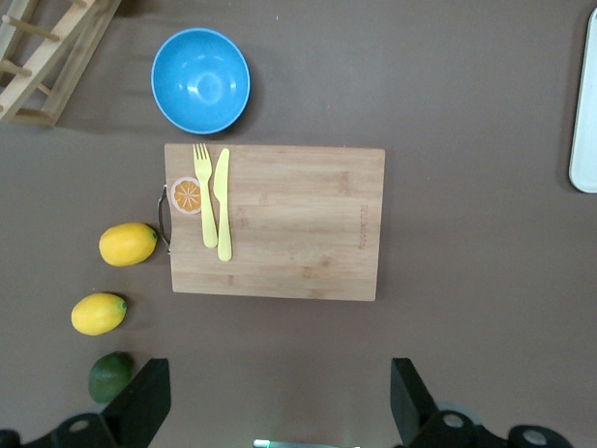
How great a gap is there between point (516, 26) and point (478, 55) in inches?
2.38

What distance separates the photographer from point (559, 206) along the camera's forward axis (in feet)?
1.822

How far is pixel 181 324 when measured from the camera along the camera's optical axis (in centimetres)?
63.4

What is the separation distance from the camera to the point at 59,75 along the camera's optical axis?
1.780 ft

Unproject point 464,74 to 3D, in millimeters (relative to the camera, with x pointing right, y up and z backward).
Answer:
(236, 213, -525)

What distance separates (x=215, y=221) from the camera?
1.885 feet

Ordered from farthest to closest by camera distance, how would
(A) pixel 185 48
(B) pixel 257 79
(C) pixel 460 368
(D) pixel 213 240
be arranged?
1. (C) pixel 460 368
2. (D) pixel 213 240
3. (B) pixel 257 79
4. (A) pixel 185 48

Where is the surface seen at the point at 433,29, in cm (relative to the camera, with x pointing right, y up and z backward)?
(18.8, 27.1, -51.5)

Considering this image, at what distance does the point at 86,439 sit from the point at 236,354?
568mm

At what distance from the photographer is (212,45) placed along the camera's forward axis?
511 millimetres

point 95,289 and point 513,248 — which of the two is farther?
point 95,289

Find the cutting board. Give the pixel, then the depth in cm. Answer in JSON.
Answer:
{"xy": [302, 231], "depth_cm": 57.4}

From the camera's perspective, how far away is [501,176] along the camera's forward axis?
55.1 cm

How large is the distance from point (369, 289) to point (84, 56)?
1.781 ft

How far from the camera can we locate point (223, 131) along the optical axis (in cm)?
56.3

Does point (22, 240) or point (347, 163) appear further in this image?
point (22, 240)

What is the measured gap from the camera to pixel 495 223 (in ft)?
1.859

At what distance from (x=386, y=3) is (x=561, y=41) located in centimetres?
24.8
